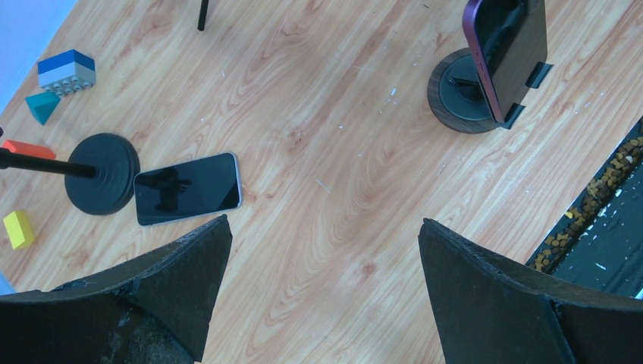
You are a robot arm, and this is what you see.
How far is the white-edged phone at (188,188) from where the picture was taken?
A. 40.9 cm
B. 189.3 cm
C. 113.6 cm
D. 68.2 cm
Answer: A
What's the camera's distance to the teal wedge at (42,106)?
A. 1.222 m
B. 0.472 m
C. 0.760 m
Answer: B
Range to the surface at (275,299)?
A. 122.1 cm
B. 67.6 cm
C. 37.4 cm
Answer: C
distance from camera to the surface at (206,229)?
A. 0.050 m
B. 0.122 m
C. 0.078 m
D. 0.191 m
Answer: B
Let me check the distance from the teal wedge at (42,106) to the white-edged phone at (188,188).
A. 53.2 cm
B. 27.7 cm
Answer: B
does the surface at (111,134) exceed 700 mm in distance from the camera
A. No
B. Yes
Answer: A
